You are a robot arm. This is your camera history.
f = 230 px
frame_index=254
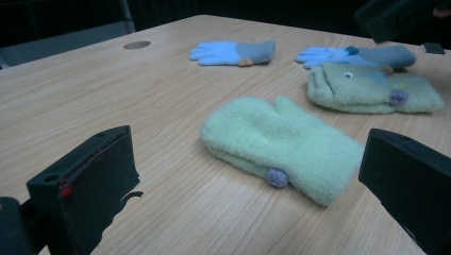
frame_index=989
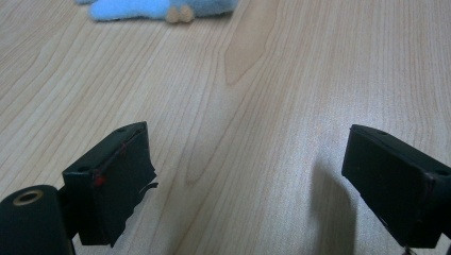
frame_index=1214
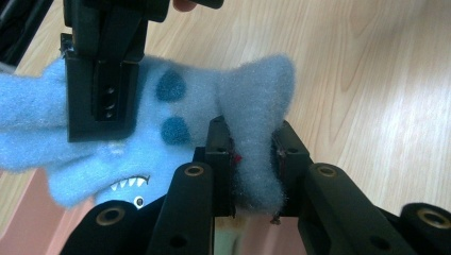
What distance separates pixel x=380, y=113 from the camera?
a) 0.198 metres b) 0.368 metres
a
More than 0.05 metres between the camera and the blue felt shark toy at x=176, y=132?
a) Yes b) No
a
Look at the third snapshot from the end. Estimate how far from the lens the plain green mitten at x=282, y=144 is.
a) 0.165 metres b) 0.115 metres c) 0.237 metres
a
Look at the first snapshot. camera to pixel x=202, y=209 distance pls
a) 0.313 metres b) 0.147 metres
b
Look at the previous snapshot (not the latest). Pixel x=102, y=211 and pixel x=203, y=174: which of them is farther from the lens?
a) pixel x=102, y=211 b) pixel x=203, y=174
b
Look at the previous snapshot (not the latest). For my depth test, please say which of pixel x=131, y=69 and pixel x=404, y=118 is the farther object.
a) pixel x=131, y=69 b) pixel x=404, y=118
a
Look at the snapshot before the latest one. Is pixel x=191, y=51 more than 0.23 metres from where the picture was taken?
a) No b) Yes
a
